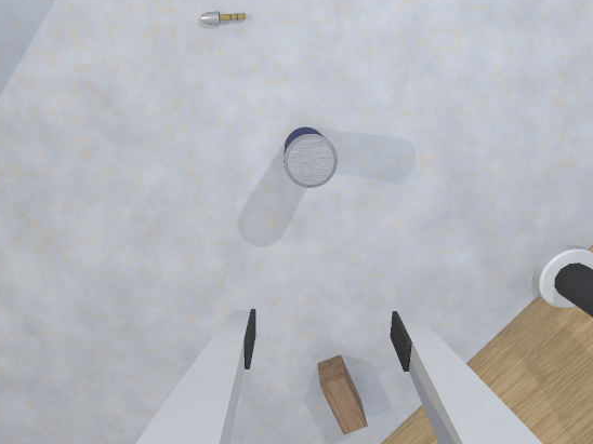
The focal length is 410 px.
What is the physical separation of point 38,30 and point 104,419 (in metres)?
0.55

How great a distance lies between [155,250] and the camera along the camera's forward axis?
1.862 feet

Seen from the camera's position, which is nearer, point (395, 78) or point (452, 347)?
point (395, 78)

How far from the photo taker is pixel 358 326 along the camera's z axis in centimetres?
60.7

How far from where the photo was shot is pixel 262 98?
51.8 centimetres

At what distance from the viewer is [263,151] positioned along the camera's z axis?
535mm

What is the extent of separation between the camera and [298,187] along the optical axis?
549 millimetres

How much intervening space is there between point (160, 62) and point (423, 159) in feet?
1.14

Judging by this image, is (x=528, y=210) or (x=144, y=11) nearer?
(x=144, y=11)

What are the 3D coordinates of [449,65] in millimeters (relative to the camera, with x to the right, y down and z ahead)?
(187, -191, 512)

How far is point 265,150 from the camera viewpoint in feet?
1.75

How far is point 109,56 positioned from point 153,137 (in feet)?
0.34

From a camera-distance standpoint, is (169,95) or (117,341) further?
(117,341)

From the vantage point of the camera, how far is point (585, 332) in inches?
24.65

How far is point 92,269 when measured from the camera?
0.57m

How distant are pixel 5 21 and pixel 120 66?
5.27 inches

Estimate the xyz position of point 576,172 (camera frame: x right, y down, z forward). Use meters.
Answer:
(0.371, -0.066, 0.552)
